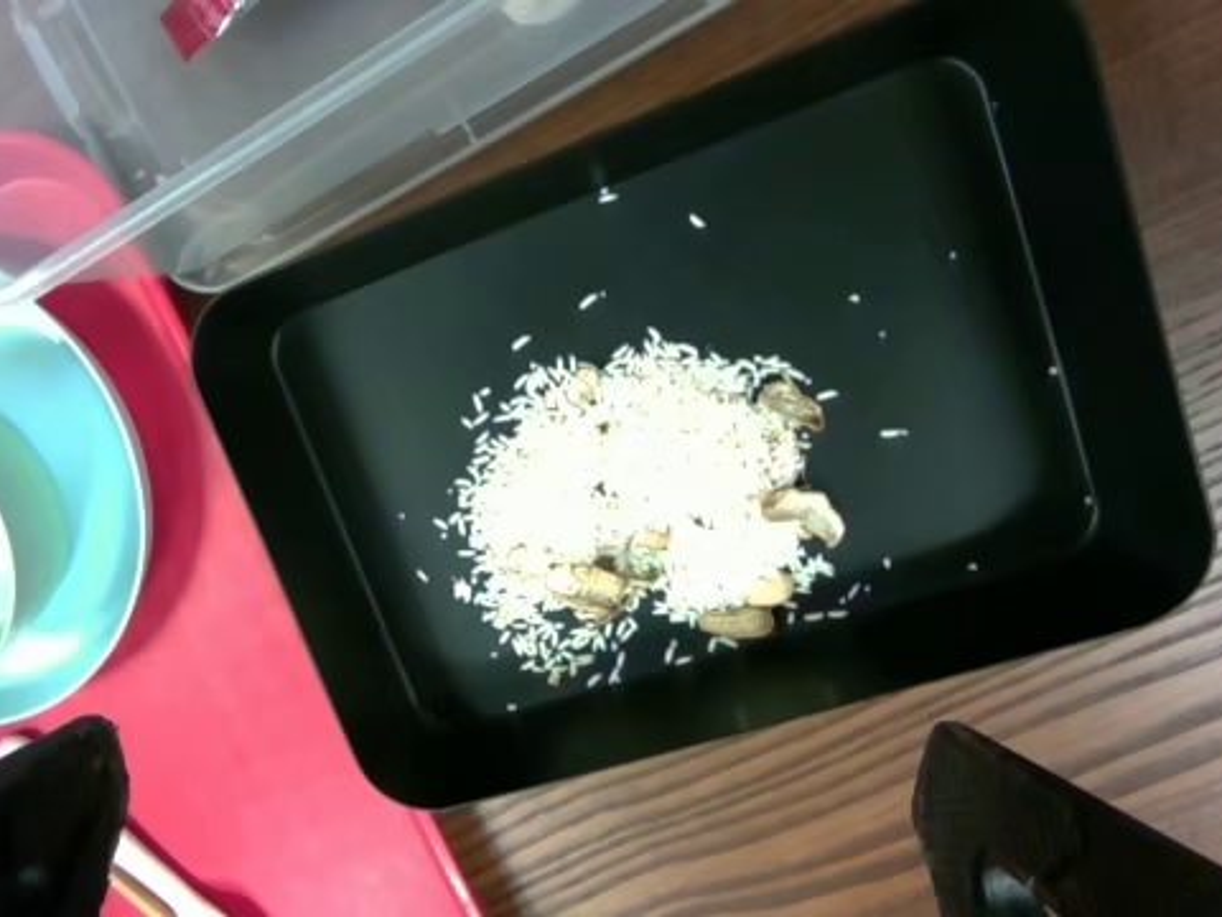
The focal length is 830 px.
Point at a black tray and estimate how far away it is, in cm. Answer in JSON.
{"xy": [892, 169], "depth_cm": 25.7}
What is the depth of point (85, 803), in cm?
8.6
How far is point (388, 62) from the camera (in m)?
0.178
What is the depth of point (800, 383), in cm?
27.3
